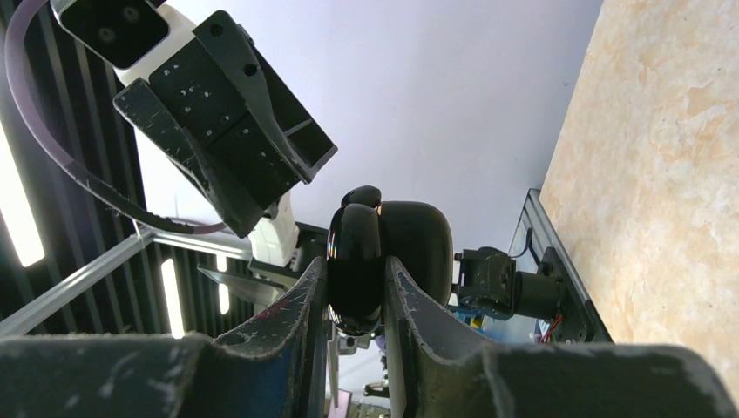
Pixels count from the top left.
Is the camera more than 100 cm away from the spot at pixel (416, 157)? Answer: No.
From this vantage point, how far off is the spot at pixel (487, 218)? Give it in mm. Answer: 827
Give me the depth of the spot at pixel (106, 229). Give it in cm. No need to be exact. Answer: 226
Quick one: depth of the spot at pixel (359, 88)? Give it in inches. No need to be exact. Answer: 30
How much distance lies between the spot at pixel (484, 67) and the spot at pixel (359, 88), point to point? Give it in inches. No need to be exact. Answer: 9
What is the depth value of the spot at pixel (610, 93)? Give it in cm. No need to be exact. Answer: 50
